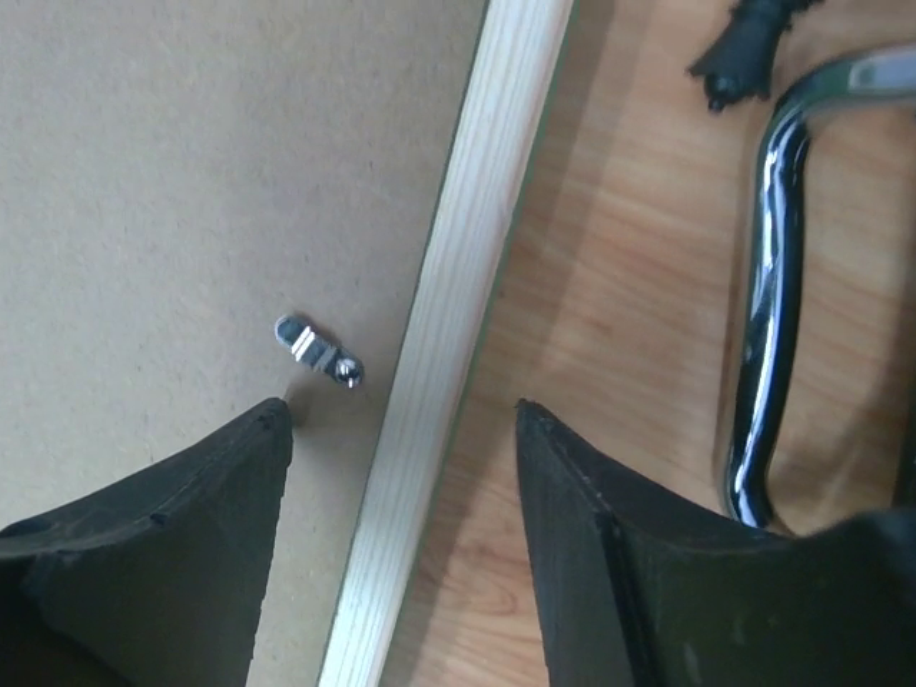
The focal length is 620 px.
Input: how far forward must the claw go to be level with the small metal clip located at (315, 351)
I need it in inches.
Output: roughly 0.5 in
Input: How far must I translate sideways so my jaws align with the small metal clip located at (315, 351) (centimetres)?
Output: left 2.1 cm
